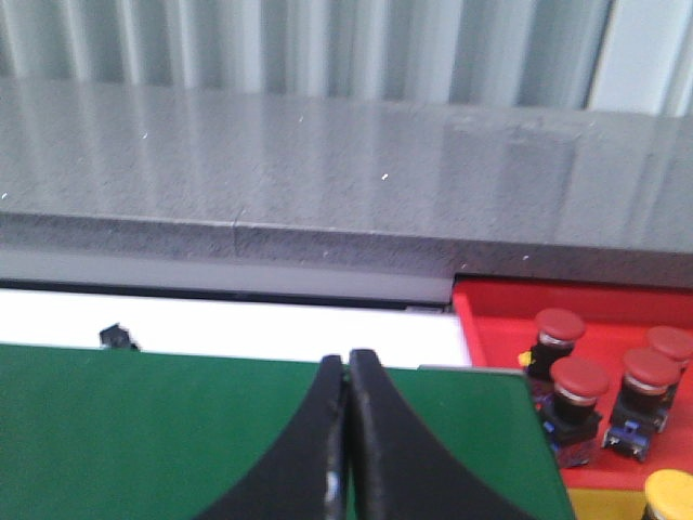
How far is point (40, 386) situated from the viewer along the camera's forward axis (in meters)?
0.350

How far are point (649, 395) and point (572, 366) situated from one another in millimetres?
60

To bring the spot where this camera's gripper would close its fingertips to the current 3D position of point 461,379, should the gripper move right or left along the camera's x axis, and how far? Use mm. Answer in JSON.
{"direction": "right", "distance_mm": 80}

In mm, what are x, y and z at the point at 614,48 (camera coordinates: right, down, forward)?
(481, -353, 955)

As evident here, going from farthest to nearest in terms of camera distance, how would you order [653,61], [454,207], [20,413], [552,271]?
[653,61], [454,207], [552,271], [20,413]

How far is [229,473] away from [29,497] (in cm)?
10.1

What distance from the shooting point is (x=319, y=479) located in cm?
6.8

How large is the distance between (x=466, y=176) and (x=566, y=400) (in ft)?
1.201

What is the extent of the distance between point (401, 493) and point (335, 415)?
0.023 meters

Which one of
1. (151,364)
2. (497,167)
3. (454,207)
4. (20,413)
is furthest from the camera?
(497,167)

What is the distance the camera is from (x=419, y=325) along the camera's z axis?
0.551m

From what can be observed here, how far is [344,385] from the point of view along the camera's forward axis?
0.314 feet

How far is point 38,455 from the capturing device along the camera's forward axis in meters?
0.301

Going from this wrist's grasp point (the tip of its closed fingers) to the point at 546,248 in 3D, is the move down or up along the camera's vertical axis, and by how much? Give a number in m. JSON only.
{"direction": "up", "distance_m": 0.031}

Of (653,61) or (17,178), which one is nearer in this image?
(17,178)

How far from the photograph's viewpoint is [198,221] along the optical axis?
52.4cm

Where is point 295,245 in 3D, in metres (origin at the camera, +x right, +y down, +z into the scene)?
(-0.048, -0.002, 0.531)

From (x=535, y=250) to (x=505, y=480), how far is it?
27.1 centimetres

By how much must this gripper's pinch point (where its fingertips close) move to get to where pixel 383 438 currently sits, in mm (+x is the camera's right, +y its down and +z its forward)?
(3, -4, -38)

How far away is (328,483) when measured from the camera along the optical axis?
6.8 cm

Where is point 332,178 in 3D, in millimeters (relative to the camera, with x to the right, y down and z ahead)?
(-13, -84, 649)

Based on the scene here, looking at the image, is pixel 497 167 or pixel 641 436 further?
pixel 497 167

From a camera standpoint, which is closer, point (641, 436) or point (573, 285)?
point (641, 436)

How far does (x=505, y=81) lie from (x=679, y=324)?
60.1cm

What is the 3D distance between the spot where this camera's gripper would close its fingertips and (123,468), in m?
0.235

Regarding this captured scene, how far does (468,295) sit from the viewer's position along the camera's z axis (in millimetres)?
555

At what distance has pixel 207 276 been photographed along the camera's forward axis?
0.570 meters
